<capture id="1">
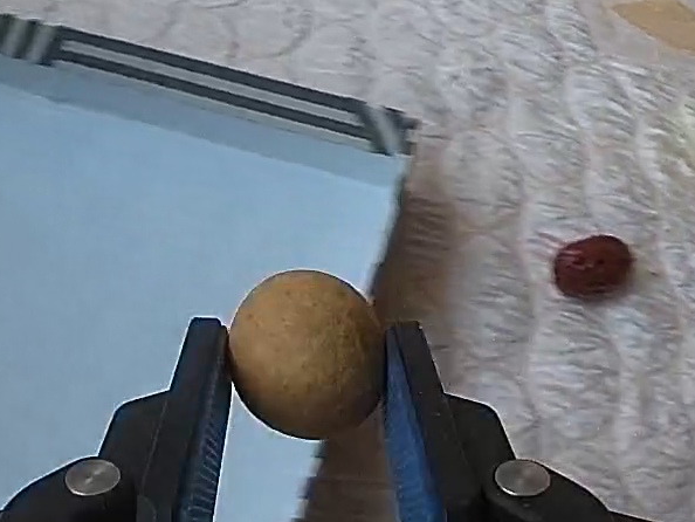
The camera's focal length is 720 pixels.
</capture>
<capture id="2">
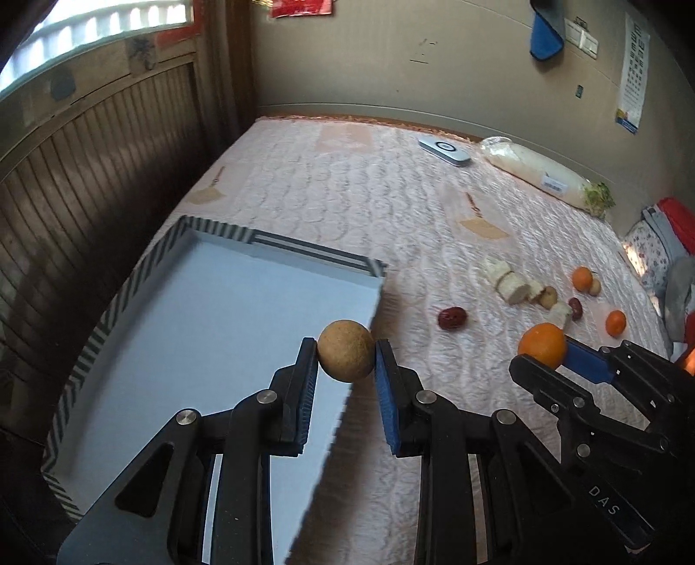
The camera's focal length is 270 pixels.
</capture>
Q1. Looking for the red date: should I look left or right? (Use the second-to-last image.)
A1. right

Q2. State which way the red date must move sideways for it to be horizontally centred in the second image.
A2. left

